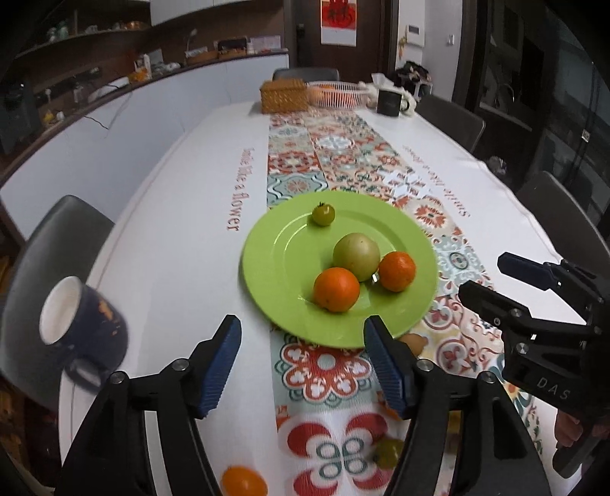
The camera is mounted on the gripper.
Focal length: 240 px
Looking at this photo, would you say the pale green round fruit located at <356, 256> is nearer to the camera than the black mug located at <389, 103>? Write 1 for yes and 0 for no.
1
What's the distance to the patterned runner located at <335, 160> from the camera position? Give it in m. A rough figure will do. Tell me briefly.
About 0.43 metres from the camera.
Estimate the distance from the camera to the white basket located at <335, 94>. Give it in m. A rough figure will do. Tell me briefly.
Looks like 0.65 metres.
By how much does the camera's distance to the wicker box located at <284, 95> exceed its distance to the green plate located at <267, 263>? Give it in m. A rough figure will do. Tell me briefly.
Approximately 0.38 metres.
